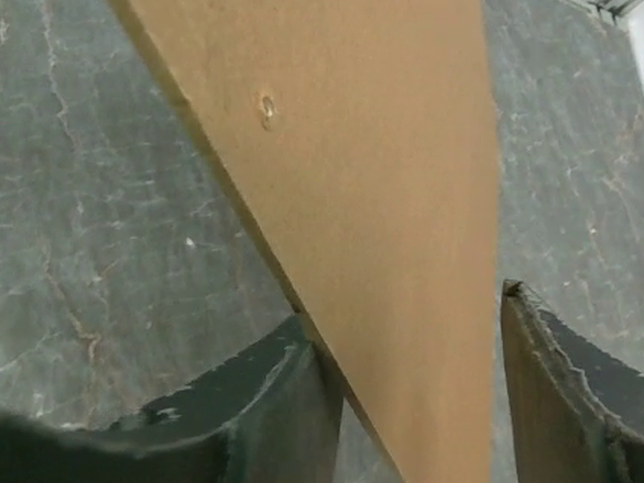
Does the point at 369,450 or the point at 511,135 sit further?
the point at 511,135

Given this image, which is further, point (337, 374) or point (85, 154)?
point (85, 154)

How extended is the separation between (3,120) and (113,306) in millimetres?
124

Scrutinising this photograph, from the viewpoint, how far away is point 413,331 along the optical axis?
0.175 metres

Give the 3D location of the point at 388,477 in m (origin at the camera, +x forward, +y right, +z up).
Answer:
(0.430, 0.044, -0.154)

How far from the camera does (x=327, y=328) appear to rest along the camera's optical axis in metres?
0.112

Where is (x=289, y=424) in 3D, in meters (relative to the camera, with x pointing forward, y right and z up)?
(0.080, -0.003, -0.022)

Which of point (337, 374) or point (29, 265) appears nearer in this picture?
point (337, 374)

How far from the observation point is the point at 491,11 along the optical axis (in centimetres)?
66.4

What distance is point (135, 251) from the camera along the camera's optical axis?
0.413m

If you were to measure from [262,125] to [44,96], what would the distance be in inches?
14.59

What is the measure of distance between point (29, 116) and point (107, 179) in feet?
0.183

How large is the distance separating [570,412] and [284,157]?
5.5cm

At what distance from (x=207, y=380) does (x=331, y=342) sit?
0.089 feet

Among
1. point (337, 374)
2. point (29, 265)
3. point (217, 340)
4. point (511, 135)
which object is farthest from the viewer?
point (511, 135)

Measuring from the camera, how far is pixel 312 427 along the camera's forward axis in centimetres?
9.4

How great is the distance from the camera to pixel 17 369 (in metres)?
0.365

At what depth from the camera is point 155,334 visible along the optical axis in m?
0.401

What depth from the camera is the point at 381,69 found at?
0.156m

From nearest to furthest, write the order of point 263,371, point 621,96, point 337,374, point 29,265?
point 263,371 < point 337,374 < point 29,265 < point 621,96

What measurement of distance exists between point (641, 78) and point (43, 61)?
689 mm

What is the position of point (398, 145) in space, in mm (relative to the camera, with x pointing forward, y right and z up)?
(169, 20, 25)

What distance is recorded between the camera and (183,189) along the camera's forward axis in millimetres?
441
